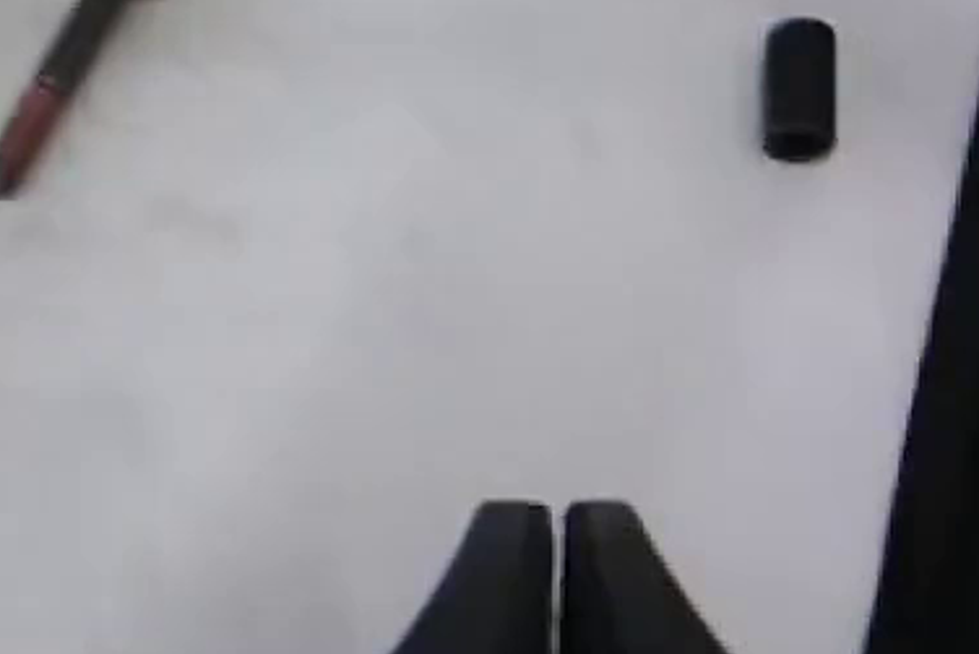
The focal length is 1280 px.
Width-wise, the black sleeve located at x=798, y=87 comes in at 0.02 meters.
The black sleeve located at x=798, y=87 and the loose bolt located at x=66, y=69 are 0.17 meters apart.
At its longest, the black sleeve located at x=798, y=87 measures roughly 0.04 meters.
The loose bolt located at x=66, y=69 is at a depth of 0.31 meters.
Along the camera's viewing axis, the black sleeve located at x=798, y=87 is 0.31 meters out.
